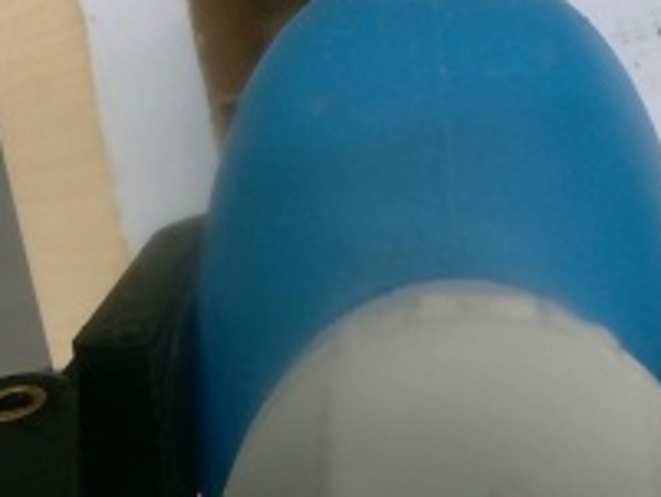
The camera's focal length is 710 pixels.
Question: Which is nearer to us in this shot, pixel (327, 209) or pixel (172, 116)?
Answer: pixel (327, 209)

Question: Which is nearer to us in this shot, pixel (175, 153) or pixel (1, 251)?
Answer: pixel (175, 153)

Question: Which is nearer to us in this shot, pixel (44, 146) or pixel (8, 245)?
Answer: pixel (44, 146)

